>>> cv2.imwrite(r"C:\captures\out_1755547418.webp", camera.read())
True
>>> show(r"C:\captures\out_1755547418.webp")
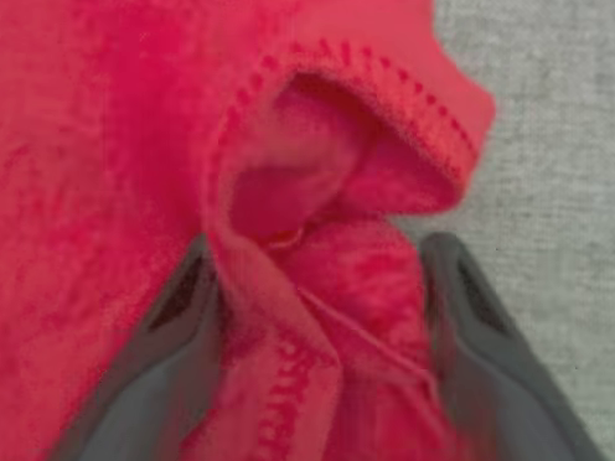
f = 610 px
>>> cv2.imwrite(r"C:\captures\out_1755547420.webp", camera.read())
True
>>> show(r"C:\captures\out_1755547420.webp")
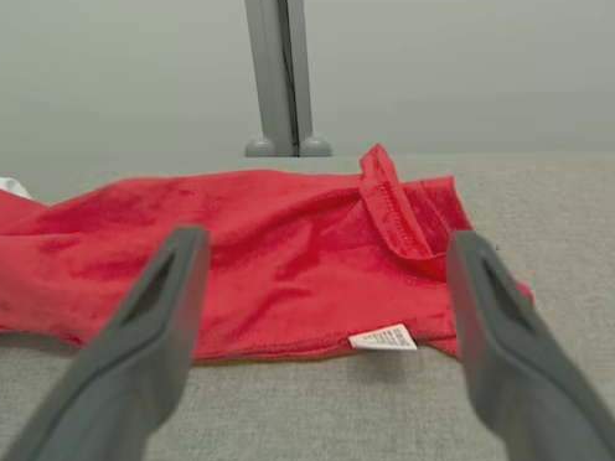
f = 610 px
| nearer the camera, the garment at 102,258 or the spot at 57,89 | garment at 102,258 |
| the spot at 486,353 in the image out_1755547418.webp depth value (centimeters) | 8 |
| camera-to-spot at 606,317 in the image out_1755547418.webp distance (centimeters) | 9 |
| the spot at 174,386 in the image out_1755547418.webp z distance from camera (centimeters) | 8 |
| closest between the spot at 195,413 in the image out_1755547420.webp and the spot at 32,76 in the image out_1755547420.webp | spot at 195,413 in the image out_1755547420.webp |
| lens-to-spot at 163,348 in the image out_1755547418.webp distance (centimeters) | 8 |
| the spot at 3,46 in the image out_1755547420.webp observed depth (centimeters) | 74 |
